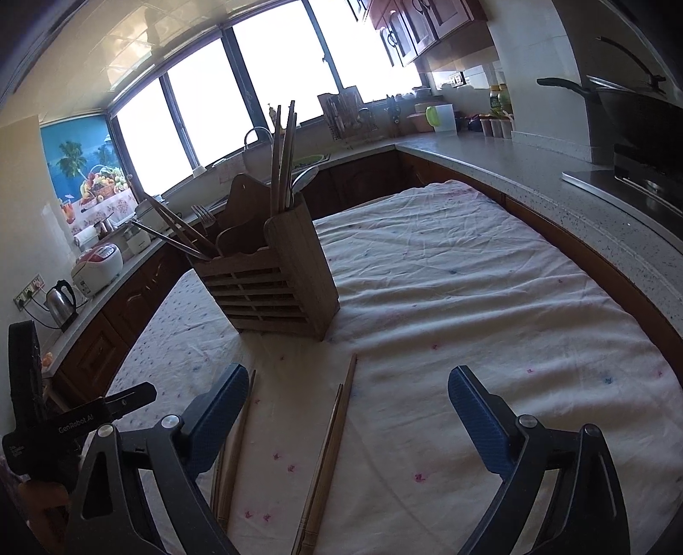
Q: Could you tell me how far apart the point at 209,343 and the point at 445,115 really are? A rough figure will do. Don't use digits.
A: one hundred twenty-three centimetres
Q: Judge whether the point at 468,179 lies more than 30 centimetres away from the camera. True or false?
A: true
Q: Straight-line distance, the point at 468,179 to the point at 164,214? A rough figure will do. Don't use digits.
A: fifty-nine centimetres
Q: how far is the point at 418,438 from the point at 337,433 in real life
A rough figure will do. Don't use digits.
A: six centimetres
